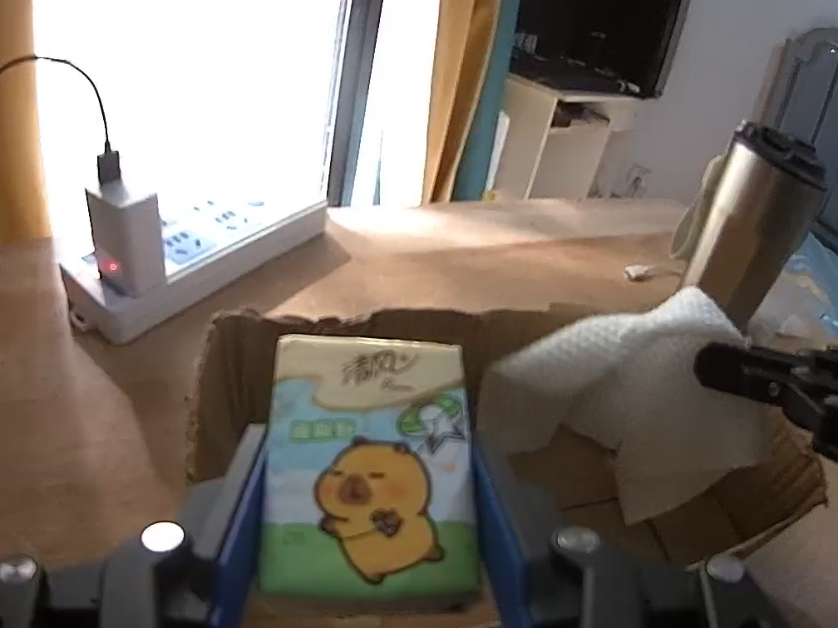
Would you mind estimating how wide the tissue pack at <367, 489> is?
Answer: 4.3 cm
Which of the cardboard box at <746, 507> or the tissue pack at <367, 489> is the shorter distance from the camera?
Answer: The tissue pack is the nearer one.
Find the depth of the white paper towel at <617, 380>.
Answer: It's roughly 20.1 cm from the lens.
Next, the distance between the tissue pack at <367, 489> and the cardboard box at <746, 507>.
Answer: That's roughly 23.3 cm.
